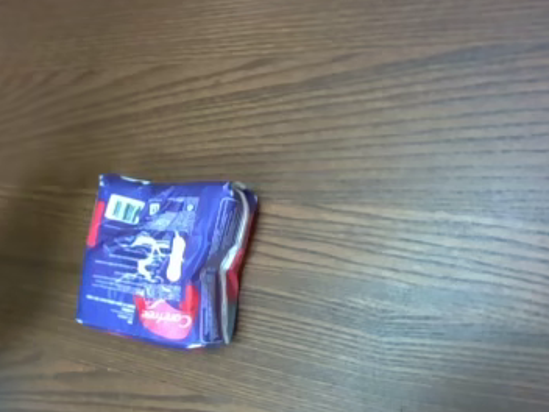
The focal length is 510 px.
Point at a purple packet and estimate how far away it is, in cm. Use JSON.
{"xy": [167, 234], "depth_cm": 37.7}
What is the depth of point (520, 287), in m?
0.328
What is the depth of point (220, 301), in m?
0.382
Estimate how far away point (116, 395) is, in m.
0.450
